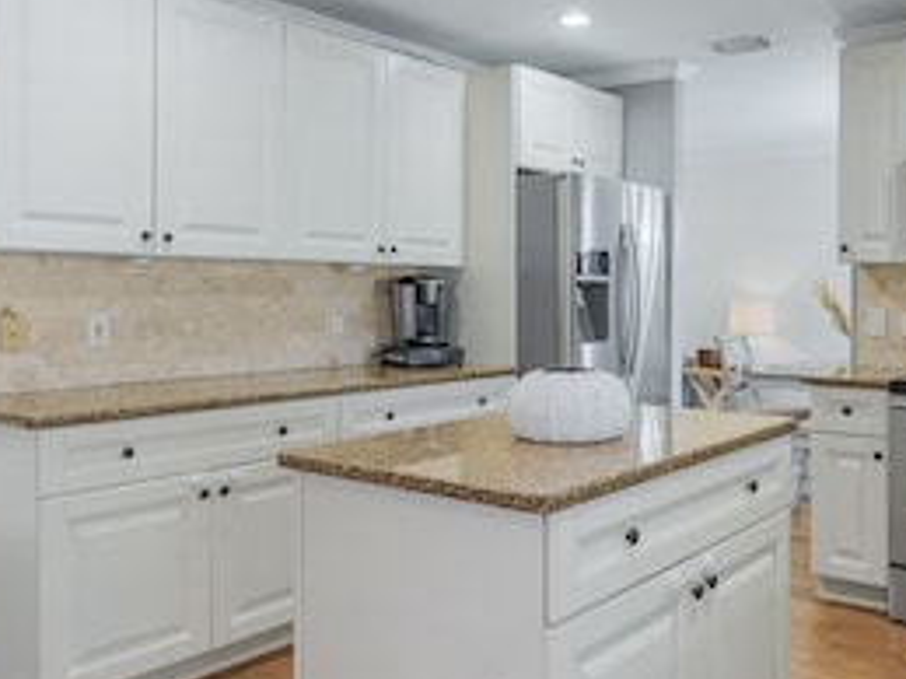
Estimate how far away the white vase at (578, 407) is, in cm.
209.6
